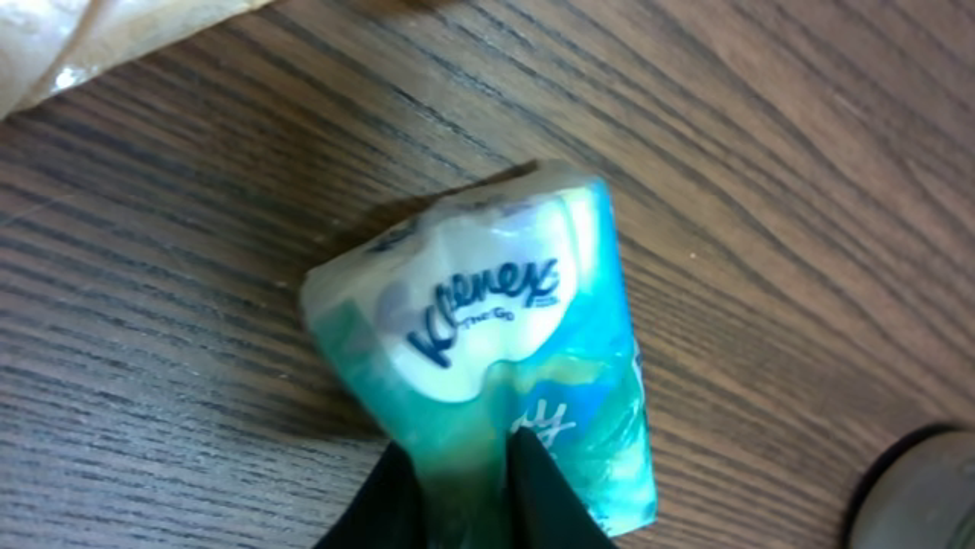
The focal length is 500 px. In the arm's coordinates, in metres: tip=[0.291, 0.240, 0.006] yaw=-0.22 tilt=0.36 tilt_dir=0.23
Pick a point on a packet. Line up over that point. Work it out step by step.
Packet: at (468, 313)
Going straight down, the gripper lands at: (482, 453)
Gap right in the picture ≈ -0.004 m
Gap up in the picture ≈ 0.031 m
Picture right, in the arm's axes = (cos(yaw), sin(yaw)) = (cos(-0.22), sin(-0.22)) = (0.976, -0.218)
Picture up, in the arm's axes = (-sin(yaw), cos(yaw)) = (0.218, 0.976)
Move = gap right * picture right + gap up * picture up = -0.004 * (0.976, -0.218) + 0.031 * (0.218, 0.976) = (0.003, 0.031) m
Goal = tip + move = (0.291, 0.240) + (0.003, 0.031) = (0.294, 0.271) m
Length of the move = sqrt(0.003^2 + 0.031^2) = 0.031 m
Lined up already (within 0.02 m)? 0.031 >= 0.02, so no
